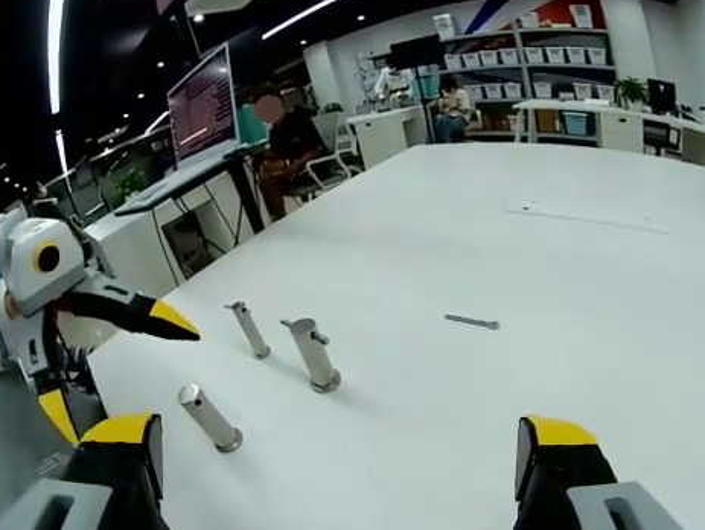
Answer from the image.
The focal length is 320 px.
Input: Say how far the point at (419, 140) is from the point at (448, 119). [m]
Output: That's roughly 0.6 m.
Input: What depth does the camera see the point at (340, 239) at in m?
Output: Somewhere near 0.5 m.
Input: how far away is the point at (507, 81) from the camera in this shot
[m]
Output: Looks like 4.3 m.
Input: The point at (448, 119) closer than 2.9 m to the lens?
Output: No.
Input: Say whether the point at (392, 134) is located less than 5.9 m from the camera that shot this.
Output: Yes.
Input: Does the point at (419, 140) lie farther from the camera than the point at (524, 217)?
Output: Yes.
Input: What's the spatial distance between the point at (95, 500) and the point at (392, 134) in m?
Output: approx 3.8 m
